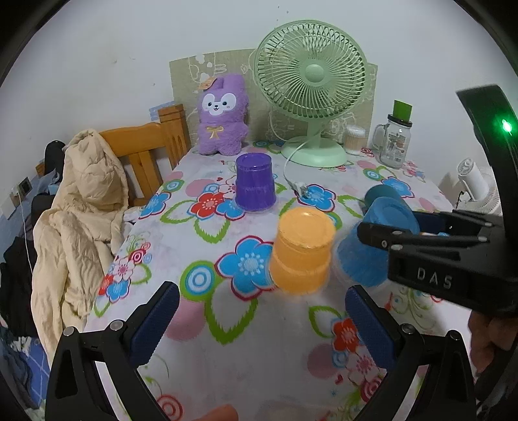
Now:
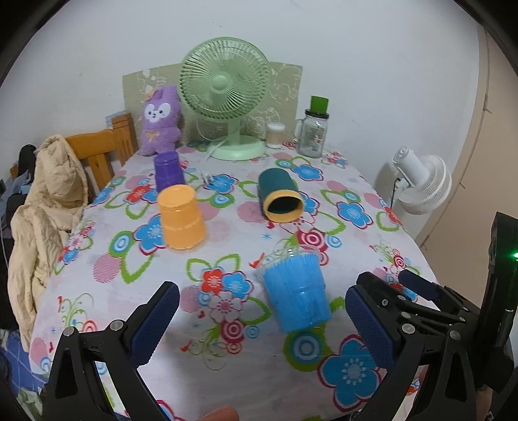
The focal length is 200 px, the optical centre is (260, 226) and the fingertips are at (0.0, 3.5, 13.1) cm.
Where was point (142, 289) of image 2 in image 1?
[250, 354]
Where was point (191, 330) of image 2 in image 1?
[328, 400]
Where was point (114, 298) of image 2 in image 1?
[204, 365]
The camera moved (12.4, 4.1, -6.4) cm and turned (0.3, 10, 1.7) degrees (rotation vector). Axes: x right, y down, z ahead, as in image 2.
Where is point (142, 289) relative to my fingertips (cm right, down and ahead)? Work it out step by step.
Match in image 1: (250, 354)
Lens distortion: too large to triangulate
Depth by eye ≈ 22.4 cm
Right of the camera ≈ -15.9 cm
Down from the camera ≈ 8.5 cm
From the fingertips = (right, down, depth) - fingertips = (-15.9, 8.5, 22.4) - (0.0, 3.5, 13.1) = (-15.9, 5.0, 9.3) cm
Between the fingers? no
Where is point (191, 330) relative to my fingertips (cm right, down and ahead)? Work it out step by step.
Match in image 1: (328, 400)
Lens distortion: too large to triangulate
Depth by eye ≈ 19.5 cm
Right of the camera ≈ -7.9 cm
Down from the camera ≈ 11.9 cm
From the fingertips = (right, down, depth) - fingertips = (-7.9, 11.9, 19.5) - (0.0, 3.5, 13.1) = (-7.9, 8.4, 6.4) cm
Between the fingers? no
